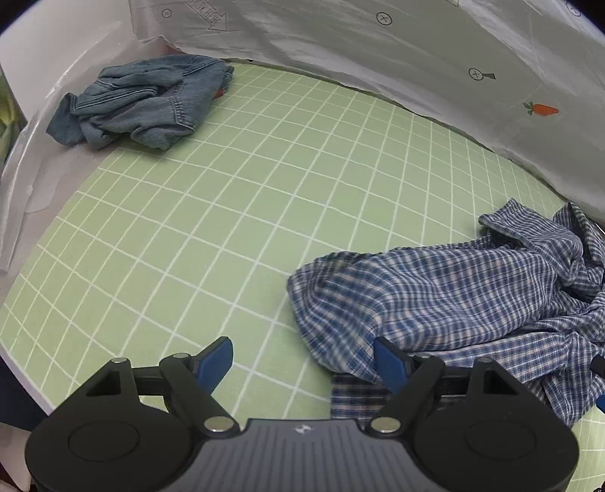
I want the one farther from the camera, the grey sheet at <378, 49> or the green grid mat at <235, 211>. The grey sheet lies farther out.
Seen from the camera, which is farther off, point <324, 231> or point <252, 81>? point <252, 81>
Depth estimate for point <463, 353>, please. It's roughly 189 mm from the lens.
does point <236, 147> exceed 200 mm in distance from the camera yes
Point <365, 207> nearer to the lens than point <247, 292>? no
